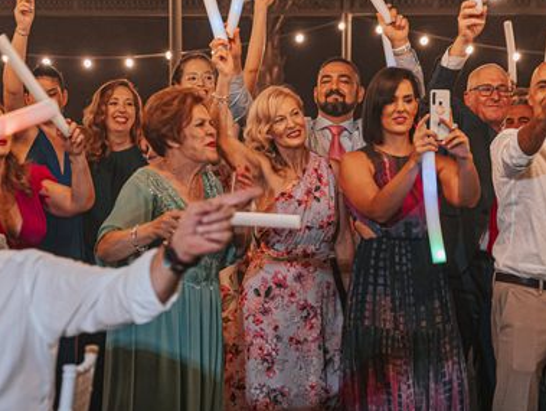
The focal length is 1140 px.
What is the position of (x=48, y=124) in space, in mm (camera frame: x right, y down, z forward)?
(-918, -330, 4666)

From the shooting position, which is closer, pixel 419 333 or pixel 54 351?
pixel 54 351

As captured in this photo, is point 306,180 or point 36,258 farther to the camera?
point 306,180

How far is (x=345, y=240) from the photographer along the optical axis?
4.52m

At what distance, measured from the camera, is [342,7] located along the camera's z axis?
8.24 metres

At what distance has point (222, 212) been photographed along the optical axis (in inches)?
89.9

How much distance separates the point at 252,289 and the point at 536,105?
127 cm

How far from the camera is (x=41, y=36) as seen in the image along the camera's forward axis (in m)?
8.26

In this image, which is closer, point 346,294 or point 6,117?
point 6,117

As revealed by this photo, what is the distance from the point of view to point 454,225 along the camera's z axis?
494 centimetres

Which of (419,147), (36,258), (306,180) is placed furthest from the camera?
(306,180)

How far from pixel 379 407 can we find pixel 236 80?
4.96ft

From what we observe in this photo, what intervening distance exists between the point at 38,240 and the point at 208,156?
0.82 m

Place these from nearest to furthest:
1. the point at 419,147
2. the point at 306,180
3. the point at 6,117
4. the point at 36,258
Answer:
the point at 6,117, the point at 36,258, the point at 419,147, the point at 306,180

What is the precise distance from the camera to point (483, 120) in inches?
207

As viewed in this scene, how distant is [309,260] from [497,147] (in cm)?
87

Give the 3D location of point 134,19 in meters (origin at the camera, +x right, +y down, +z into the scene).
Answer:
(-0.97, -1.30, 8.02)

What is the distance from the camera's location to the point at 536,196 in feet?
13.2

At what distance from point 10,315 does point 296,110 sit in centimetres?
213

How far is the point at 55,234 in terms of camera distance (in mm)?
4583

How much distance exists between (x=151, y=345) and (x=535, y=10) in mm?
5250

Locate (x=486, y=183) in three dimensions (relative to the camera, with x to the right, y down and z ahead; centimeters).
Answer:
(96, -10, 517)

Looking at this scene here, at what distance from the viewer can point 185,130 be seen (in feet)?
12.7
